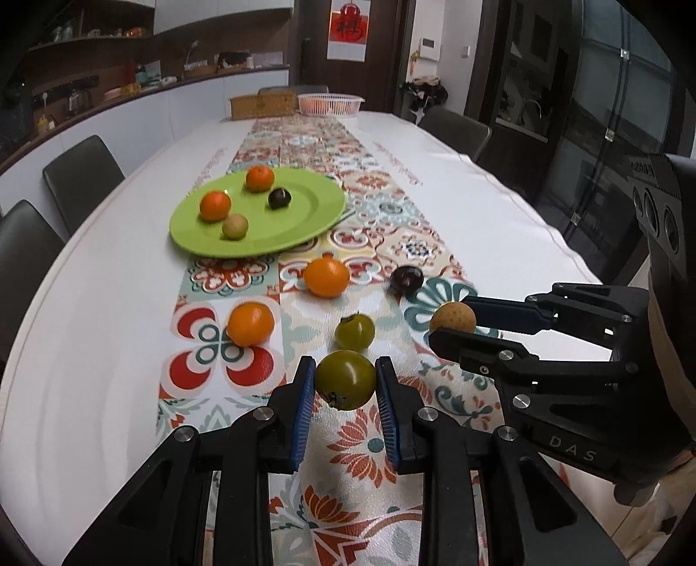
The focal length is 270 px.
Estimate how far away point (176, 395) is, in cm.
15.4
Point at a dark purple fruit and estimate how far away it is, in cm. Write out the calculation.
Position in the image: (407, 277)
Edge pixels: (389, 279), (423, 281)
Size in pixels = sqrt((423 - 389)**2 + (281 - 279)**2) = 34 px
Actual size ~ 3.0 cm
Distance from the camera = focal length * actual size / size in pixels = 270 * 3.0 / 34 = 23.8 cm
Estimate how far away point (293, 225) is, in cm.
28.9
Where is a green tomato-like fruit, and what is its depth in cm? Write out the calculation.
Position in the image: (344, 378)
Edge pixels: (325, 400), (367, 358)
Size in pixels = sqrt((367 - 325)**2 + (400 - 358)**2) = 59 px
Actual size ~ 2.6 cm
Distance from the camera = focal length * actual size / size in pixels = 270 * 2.6 / 59 = 11.9 cm
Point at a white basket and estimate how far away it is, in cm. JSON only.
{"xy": [312, 105], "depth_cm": 79.7}
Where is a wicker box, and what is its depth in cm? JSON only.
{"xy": [281, 102], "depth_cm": 79.1}
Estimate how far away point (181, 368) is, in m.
0.168
